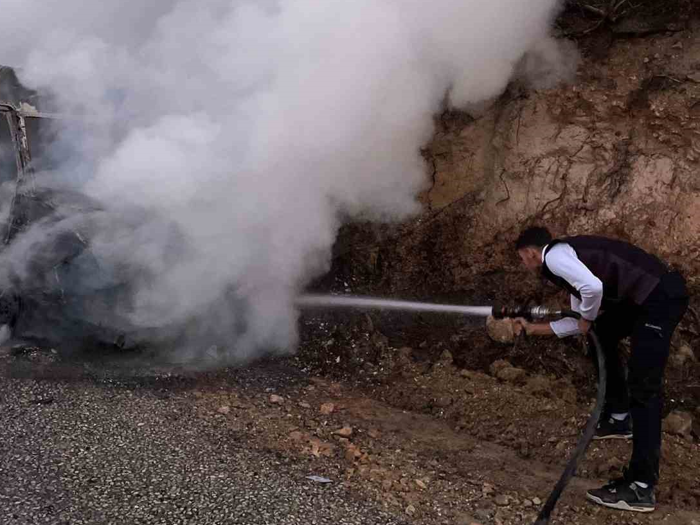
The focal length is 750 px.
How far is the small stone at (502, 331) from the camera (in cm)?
466.8
